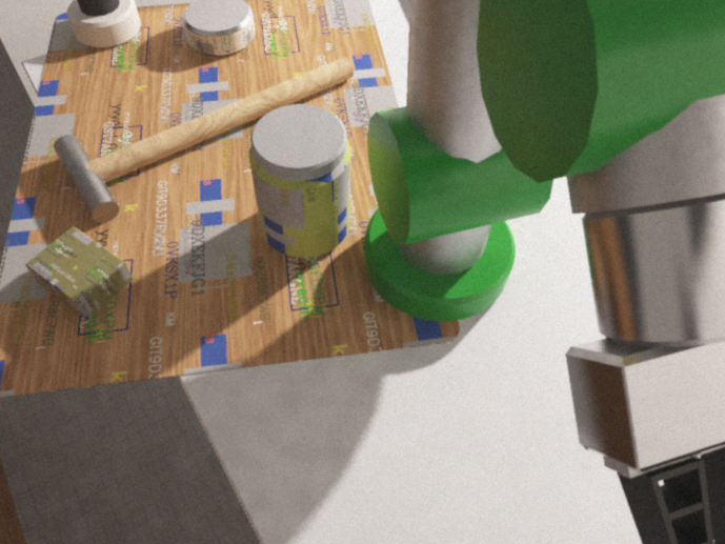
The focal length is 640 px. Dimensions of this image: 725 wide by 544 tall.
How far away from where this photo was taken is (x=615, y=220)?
0.901 feet

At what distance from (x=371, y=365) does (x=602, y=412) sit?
0.909 ft

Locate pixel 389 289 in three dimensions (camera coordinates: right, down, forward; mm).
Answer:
(24, 15, 554)

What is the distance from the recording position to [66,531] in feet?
3.613

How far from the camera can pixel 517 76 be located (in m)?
0.288

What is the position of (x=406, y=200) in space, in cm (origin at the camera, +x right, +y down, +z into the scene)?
(3.1, -5.1, 45.2)

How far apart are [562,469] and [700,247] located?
0.939 ft

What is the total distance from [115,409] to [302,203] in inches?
34.66

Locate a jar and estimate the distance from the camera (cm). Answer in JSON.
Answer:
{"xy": [301, 179], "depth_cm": 51.5}

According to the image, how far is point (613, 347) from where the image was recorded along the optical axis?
28.4cm

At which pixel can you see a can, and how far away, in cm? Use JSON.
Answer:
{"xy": [219, 24], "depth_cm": 75.5}

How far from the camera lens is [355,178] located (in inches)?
26.13

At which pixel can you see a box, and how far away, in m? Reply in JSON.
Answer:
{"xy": [80, 273], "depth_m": 0.553}

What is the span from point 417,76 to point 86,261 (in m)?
0.334

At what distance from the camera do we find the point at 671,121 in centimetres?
25.3

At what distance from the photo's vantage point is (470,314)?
562 millimetres

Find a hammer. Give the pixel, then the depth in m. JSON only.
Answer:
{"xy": [183, 137], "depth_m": 0.664}

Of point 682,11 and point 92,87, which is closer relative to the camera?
point 682,11

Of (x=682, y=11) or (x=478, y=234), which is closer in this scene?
(x=682, y=11)

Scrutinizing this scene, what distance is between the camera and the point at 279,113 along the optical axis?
54.3 cm

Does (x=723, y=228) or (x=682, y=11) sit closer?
(x=682, y=11)
